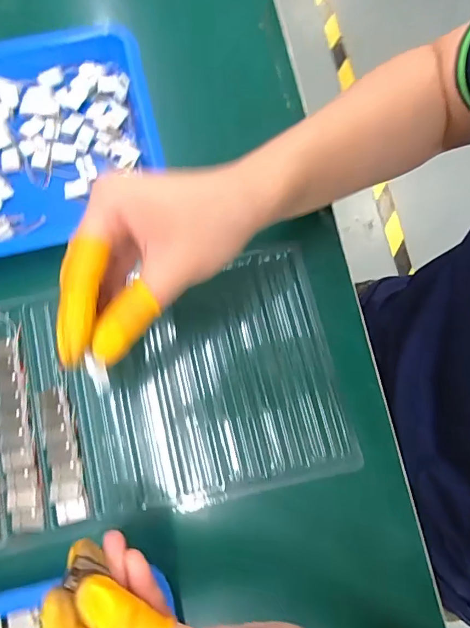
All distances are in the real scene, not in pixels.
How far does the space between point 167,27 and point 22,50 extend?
14.3cm

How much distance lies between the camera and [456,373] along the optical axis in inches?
12.16

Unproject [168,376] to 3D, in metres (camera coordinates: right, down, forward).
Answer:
(-0.048, 0.045, 0.296)

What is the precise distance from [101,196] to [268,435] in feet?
0.62

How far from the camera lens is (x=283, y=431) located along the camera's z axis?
0.959ft

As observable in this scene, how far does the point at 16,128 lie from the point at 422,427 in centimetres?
40.2

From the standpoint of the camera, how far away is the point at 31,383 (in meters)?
0.28

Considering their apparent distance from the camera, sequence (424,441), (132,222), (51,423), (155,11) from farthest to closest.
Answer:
(155,11) → (424,441) → (51,423) → (132,222)

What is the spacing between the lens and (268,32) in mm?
369

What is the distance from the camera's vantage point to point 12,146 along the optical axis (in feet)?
1.03

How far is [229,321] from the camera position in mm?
311

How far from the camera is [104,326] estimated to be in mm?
200

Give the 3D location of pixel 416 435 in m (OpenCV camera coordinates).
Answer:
(0.149, 0.101, 0.366)

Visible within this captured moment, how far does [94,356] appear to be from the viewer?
0.660 ft

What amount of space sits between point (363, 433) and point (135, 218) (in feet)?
0.71

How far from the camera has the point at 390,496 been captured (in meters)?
0.30

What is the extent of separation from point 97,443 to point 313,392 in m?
0.15

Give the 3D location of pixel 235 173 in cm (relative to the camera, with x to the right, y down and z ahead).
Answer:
(-0.1, -7.2, 22.2)

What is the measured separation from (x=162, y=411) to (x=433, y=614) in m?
0.21

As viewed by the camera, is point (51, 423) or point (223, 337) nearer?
point (51, 423)

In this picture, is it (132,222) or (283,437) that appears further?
(283,437)

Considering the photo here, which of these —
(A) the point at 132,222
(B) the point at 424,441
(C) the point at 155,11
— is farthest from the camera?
(C) the point at 155,11

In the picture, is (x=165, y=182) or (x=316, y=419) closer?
(x=165, y=182)
